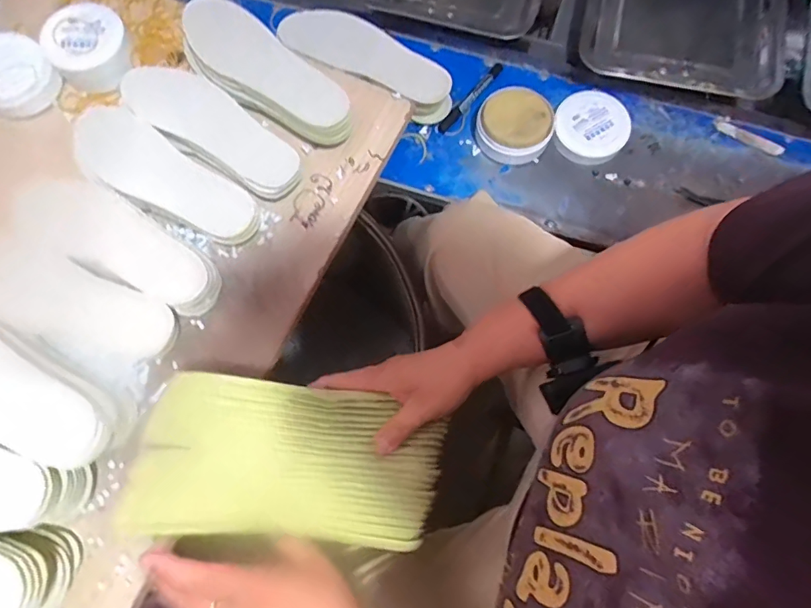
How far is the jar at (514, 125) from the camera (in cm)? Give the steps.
Edges: (475, 123), (553, 123)
True size across the line of sight ≈ 10.9 cm
Size in the image = 553 - 475 = 78 px
Focal length ≈ 480 px
Distance = focal length · true size / size in the image = 480 · 10.9 / 78 = 67.1 cm
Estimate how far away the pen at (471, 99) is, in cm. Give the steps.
Edges: (502, 65), (438, 132)
True size across the line of sight ≈ 13.5 cm
Size in the image = √((502 - 438)² + (132 - 65)²) = 93 px
Distance = focal length · true size / size in the image = 480 · 13.5 / 93 = 69.7 cm
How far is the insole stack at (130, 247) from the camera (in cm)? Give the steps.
Edges: (21, 195), (218, 295)
True size across the line of sight ≈ 25.1 cm
Size in the image = √((218 - 21)² + (295 - 195)²) = 221 px
Distance = focal length · true size / size in the image = 480 · 25.1 / 221 = 54.5 cm
